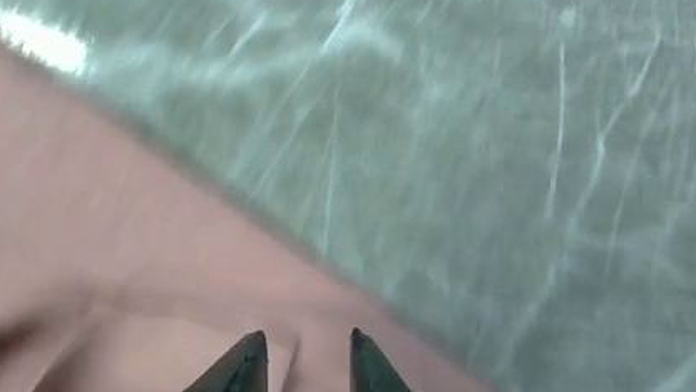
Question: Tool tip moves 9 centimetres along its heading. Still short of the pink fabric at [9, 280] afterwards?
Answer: no

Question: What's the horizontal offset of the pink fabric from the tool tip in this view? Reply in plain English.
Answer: About 8.9 centimetres to the left.

